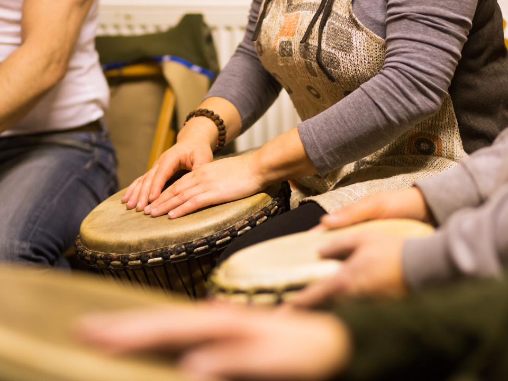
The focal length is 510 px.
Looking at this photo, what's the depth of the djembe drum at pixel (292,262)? 24.6 in.
